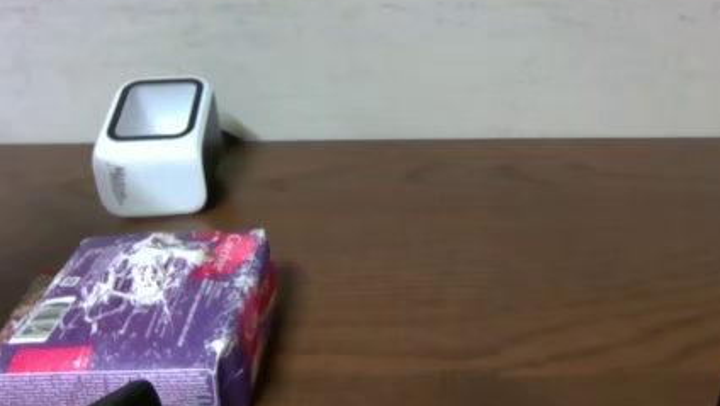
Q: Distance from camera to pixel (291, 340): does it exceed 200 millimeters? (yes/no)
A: Yes
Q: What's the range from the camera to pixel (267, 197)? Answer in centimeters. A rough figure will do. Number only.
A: 52
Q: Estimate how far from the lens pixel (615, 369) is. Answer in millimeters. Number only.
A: 300
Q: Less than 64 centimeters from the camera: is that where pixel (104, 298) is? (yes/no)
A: Yes
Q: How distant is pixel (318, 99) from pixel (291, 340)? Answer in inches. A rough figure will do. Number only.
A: 13
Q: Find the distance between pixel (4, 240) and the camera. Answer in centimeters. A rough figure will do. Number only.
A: 48
